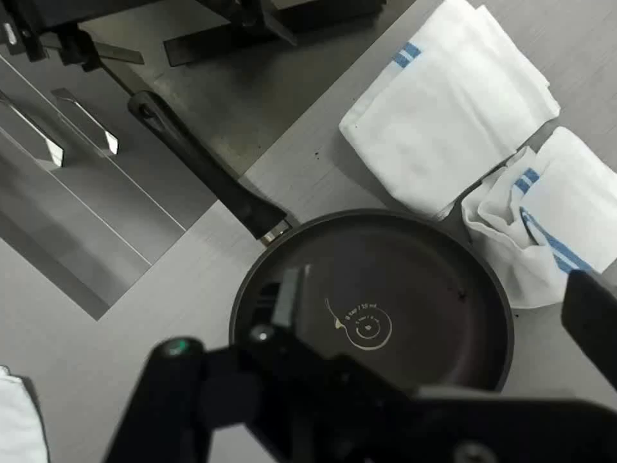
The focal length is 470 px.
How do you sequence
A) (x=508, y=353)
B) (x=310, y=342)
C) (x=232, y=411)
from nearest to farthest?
(x=232, y=411) < (x=508, y=353) < (x=310, y=342)

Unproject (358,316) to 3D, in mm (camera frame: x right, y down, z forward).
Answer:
(62, 104, 574)

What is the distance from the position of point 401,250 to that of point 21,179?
86.9cm

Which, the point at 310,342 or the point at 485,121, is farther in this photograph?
the point at 310,342

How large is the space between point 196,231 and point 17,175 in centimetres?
67.2

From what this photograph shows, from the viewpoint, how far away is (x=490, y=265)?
0.49 metres

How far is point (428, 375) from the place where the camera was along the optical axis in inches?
23.03

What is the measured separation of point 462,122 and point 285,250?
23.5 cm

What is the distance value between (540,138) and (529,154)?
2.4 cm

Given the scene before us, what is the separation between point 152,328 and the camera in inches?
24.22

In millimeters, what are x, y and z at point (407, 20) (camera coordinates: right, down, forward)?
(101, -215, 476)

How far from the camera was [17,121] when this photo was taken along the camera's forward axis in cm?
101.4

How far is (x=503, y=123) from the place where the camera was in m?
0.48

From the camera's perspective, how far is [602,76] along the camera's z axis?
1.533ft

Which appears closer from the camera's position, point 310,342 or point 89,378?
point 310,342

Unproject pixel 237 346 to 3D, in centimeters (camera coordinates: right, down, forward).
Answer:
(-1.7, 2.8, 11.5)

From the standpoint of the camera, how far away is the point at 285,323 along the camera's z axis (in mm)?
120

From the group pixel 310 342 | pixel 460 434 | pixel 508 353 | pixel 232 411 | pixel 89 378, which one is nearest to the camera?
pixel 460 434

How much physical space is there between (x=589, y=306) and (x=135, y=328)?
1.889ft

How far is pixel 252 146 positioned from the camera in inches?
51.48

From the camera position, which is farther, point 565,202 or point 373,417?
point 565,202

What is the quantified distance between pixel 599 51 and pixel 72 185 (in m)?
0.97

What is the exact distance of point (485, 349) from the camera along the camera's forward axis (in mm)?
545
